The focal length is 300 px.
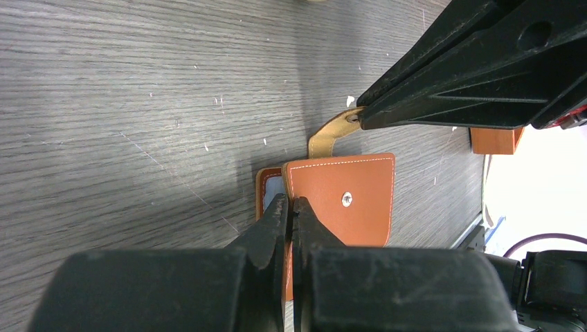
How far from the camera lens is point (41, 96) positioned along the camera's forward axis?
0.094m

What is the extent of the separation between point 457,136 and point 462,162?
0.137 feet

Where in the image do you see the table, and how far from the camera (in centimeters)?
[139,103], 11.4 centimeters

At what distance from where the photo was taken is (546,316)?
1.035 feet

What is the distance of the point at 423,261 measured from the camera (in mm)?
33

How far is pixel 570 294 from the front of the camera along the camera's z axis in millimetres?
305

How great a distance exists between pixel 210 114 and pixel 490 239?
0.577 m

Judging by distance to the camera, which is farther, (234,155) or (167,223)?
(234,155)

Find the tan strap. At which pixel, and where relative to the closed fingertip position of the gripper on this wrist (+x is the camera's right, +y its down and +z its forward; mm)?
[327, 139], offset (23, -35, 31)

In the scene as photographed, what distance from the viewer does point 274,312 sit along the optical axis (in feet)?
0.211

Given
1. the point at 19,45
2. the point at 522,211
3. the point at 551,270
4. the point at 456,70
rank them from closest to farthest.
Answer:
1. the point at 19,45
2. the point at 456,70
3. the point at 551,270
4. the point at 522,211

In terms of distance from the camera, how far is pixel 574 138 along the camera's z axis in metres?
0.530

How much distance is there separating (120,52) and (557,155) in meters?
0.681

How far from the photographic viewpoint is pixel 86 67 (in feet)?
0.334

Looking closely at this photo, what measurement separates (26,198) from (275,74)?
0.388 ft

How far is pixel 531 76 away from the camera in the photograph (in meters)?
0.126

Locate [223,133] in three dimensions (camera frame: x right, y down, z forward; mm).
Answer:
(-33, -17, 142)

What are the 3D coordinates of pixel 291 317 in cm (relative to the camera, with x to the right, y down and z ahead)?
(-0.1, 9.1, 18.1)

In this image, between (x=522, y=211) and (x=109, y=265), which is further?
(x=522, y=211)
